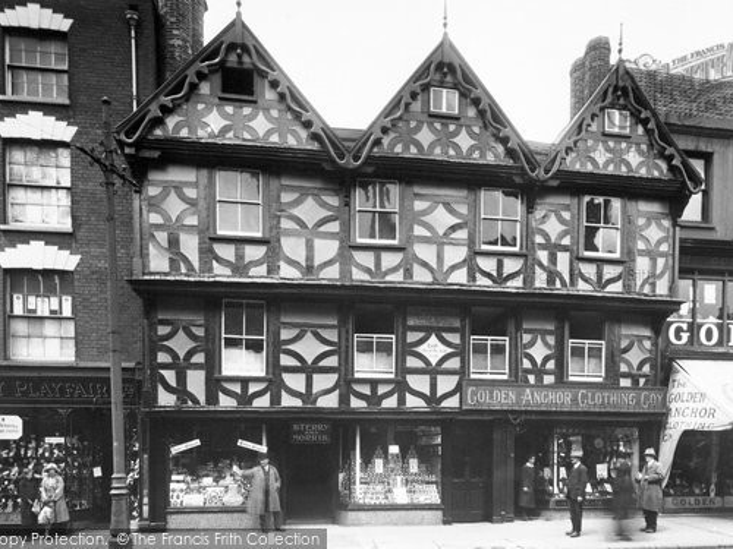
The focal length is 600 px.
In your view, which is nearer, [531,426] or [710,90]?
[531,426]

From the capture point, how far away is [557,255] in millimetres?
14723

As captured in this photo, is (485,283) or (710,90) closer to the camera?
(485,283)

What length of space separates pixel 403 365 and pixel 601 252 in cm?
575

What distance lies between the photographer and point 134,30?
566 inches

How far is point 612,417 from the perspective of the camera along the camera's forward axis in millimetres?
14564

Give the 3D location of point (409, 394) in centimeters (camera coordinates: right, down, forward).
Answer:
(100, 279, 1399)

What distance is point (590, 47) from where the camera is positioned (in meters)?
17.5

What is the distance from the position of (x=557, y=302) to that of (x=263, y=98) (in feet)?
27.4

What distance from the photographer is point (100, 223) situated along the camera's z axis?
46.6 feet

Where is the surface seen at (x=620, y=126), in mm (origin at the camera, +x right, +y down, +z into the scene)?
(6393, -3722, 15125)

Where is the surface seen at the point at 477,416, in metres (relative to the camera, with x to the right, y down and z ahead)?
(2.58, 3.31, 14.03)

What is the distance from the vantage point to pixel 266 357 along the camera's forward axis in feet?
44.7

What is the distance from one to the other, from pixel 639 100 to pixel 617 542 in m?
10.4

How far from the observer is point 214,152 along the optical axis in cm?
1334

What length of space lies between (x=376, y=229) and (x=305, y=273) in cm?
195

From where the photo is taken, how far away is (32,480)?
13111mm

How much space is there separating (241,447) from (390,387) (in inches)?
143

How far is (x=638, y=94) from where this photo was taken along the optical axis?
1498 cm

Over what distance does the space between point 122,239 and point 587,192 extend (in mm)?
11389
